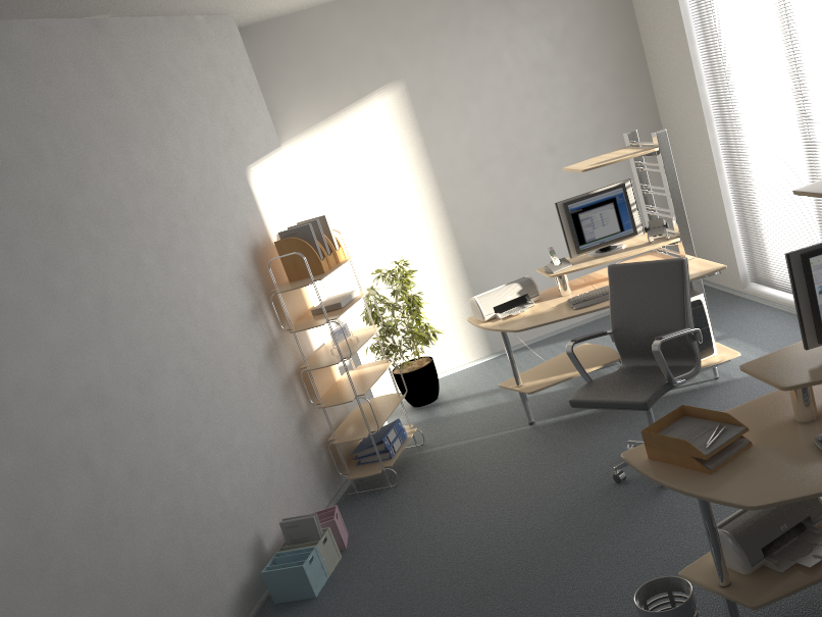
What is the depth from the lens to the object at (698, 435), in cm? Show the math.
Opposite edges: (643, 429), (747, 430)
True span across the line of sight ≈ 37.5 cm
Span in the image = √((747 − 643)² + (430 − 429)²) = 104 px
Focal length ≈ 900 px
Distance = focal length × true span / span in the image = 900 × 37.5 / 104 = 324.5 cm
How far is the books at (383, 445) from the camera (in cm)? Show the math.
Opposite edges: (356, 464), (406, 432)
True span across the line of sight ≈ 38.9 cm
Span in the image = √((406 − 356)² + (464 − 432)²) = 59 px
Distance = focal length × true span / span in the image = 900 × 38.9 / 59 = 593.4 cm
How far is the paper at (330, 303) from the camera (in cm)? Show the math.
Opposite edges: (310, 308), (354, 297)
True span across the line of sight ≈ 28.9 cm
Span in the image = √((354 − 310)² + (308 − 297)²) = 45 px
Distance = focal length × true span / span in the image = 900 × 28.9 / 45 = 578.0 cm
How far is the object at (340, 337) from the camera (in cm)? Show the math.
Opposite edges: (343, 322), (345, 356)
True span across the line of sight ≈ 21.7 cm
Span in the image = √((345 − 343)² + (356 − 322)²) = 34 px
Distance = focal length × true span / span in the image = 900 × 21.7 / 34 = 574.4 cm
